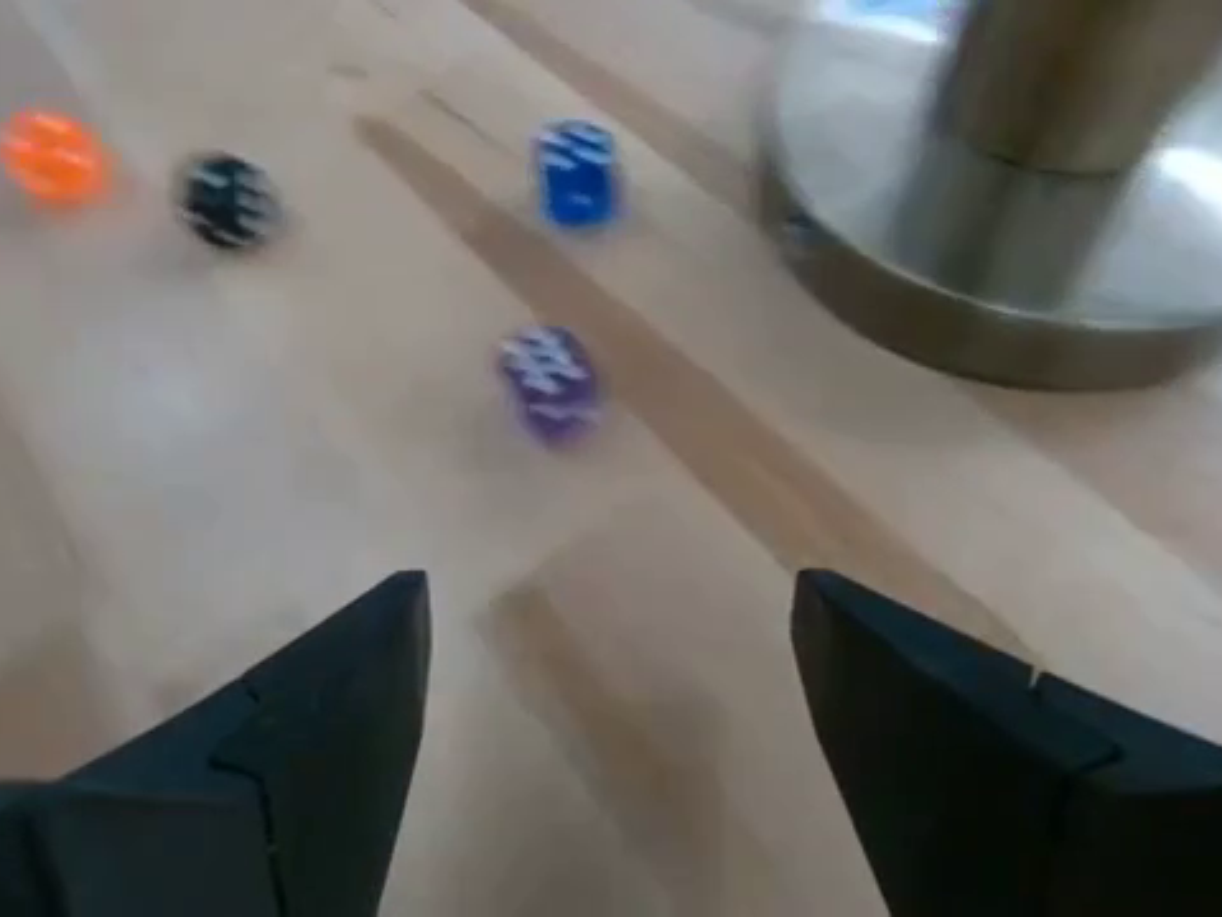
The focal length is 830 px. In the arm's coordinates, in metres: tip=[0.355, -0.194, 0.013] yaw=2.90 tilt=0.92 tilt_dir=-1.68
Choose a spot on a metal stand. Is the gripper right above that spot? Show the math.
Metal stand: pixel (1062, 189)
Going straight down, the gripper lands at: (643, 659)
Gap right in the image ~ 0.073 m
Gap up in the image ~ 0.065 m
Image right, in the arm's axes = (cos(yaw), sin(yaw)) = (cos(2.90), sin(2.90)) = (-0.971, 0.239)
Image up, in the arm's axes = (-sin(yaw), cos(yaw)) = (-0.239, -0.971)
Move = gap right * image right + gap up * image up = 0.073 * (-0.971, 0.239) + 0.065 * (-0.239, -0.971) = (-0.086, -0.046) m
Target = tip + move = (0.355, -0.194) + (-0.086, -0.046) = (0.269, -0.240) m
Distance to move = sqrt((-0.086)**2 + (-0.046)**2) = 0.098 m
Lined up (within 0.02 m)? 0.098 >= 0.02, so no
